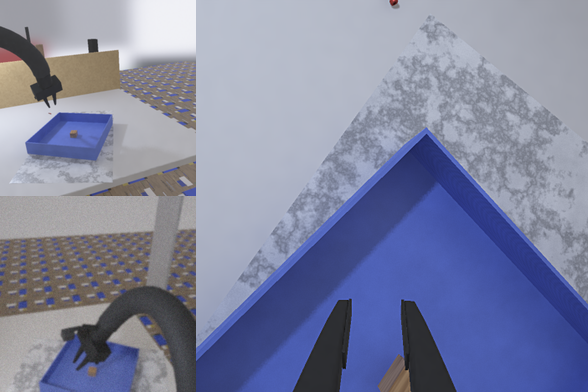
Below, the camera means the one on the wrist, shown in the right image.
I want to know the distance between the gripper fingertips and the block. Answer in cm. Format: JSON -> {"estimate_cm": 15.0}
